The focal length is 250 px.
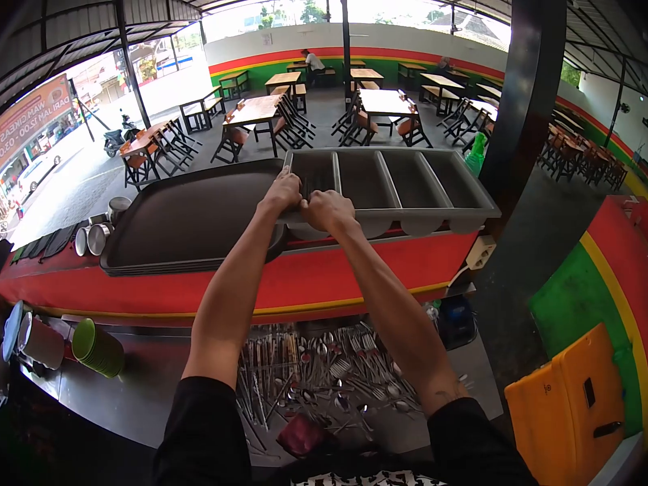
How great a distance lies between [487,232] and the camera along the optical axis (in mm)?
578

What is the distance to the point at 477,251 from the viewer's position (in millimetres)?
604

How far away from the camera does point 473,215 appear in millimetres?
464

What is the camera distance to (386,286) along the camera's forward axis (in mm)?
330

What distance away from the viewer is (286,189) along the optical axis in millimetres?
453

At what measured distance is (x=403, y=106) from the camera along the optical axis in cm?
288.6

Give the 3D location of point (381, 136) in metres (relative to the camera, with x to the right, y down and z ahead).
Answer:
(0.910, -1.684, 3.610)

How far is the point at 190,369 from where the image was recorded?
22.3cm

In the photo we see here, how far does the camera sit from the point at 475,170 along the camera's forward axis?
0.597 m

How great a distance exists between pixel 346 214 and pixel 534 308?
234.8cm

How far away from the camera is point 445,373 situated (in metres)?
0.253

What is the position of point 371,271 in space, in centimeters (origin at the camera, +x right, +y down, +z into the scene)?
(6.7, 4.0, 34.7)

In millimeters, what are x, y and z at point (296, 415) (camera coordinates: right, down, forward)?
(-84, 515, 609)
